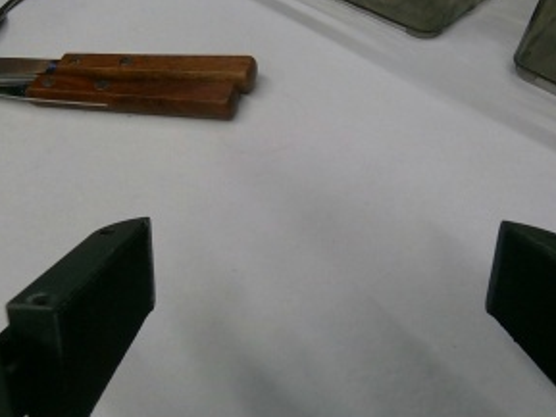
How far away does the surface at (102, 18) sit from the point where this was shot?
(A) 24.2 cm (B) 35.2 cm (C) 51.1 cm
(A) 24.2 cm
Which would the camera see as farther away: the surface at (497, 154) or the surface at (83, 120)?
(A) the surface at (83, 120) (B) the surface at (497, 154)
(A) the surface at (83, 120)
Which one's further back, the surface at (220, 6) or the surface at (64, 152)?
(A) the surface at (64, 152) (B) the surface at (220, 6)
(B) the surface at (220, 6)
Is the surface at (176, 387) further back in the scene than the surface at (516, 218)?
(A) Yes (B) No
(B) No
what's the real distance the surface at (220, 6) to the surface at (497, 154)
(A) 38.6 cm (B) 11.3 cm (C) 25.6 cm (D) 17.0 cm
(D) 17.0 cm
